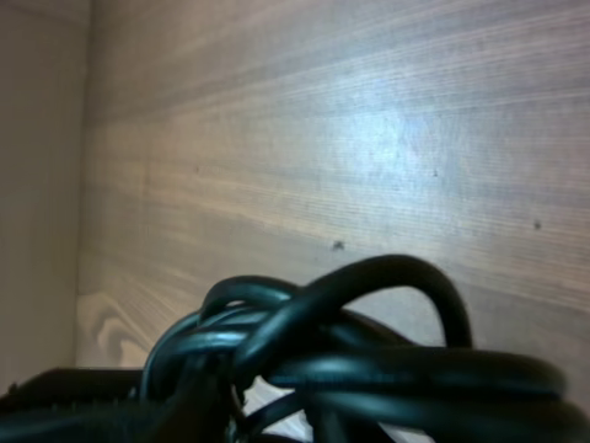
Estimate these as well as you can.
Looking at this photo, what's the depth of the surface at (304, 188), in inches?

13.3

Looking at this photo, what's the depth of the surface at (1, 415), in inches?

4.6

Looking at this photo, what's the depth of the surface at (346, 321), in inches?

3.3

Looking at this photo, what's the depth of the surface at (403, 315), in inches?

10.8

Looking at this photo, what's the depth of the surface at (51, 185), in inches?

26.6

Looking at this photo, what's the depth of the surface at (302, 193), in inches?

13.3

